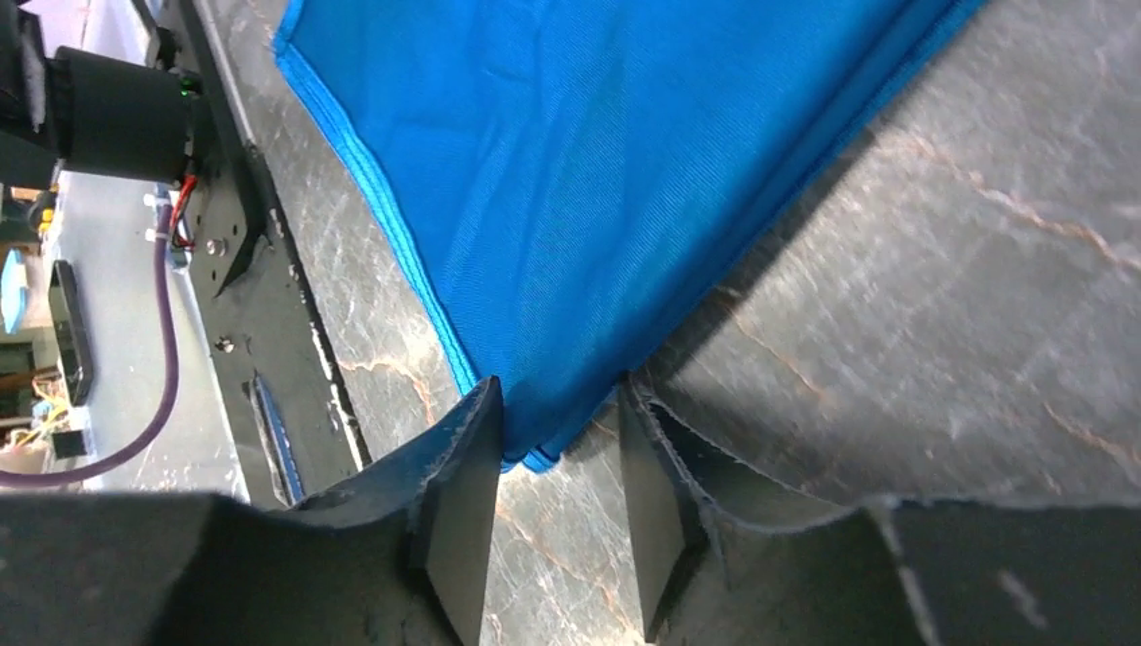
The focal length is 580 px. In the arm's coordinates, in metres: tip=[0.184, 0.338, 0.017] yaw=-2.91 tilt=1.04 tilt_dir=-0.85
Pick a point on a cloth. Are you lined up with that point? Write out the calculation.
Cloth: pixel (580, 141)
Where the gripper would land if lowered straight down: (561, 390)
Gap right in the picture ≈ 0.005 m
Gap up in the picture ≈ 0.064 m
Picture right, in the arm's axes = (cos(yaw), sin(yaw)) = (cos(-2.91), sin(-2.91)) = (-0.973, -0.230)
Picture up, in the arm's axes = (-sin(yaw), cos(yaw)) = (0.230, -0.973)
Move = gap right × picture right + gap up × picture up = 0.005 × (-0.973, -0.230) + 0.064 × (0.230, -0.973) = (0.010, -0.063) m
New position = tip + move = (0.184, 0.338) + (0.010, -0.063) = (0.194, 0.275) m
Length of the move = √(0.010² + (-0.063)²) = 0.064 m
Lined up (within 0.02 m)? 0.064 ≥ 0.02, so no
